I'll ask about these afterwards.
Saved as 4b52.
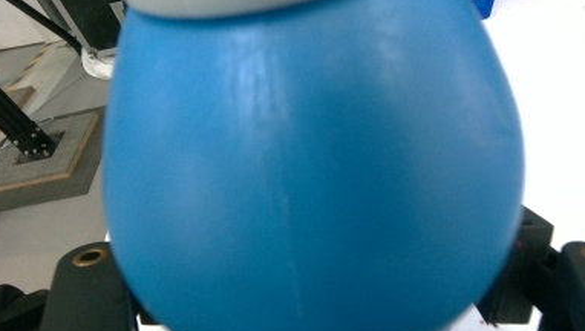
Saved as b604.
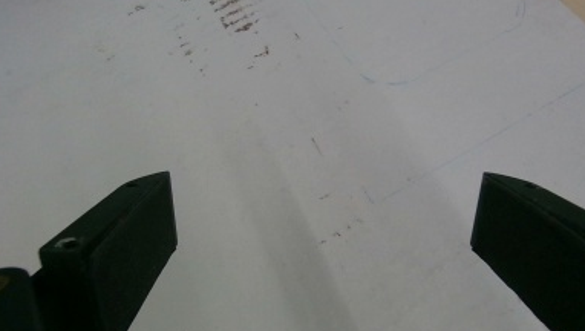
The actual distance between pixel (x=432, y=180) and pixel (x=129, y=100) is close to 0.24 meters.
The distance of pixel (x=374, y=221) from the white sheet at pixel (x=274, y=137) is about 0.10 meters.
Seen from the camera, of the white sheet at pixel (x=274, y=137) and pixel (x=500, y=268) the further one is the white sheet at pixel (x=274, y=137).
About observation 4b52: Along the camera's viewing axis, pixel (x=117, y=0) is 1.73 meters out.
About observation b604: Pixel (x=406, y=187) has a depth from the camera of 0.24 meters.
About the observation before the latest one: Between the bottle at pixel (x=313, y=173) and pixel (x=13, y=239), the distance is 1.51 meters.
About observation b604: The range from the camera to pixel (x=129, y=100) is 0.27 meters.
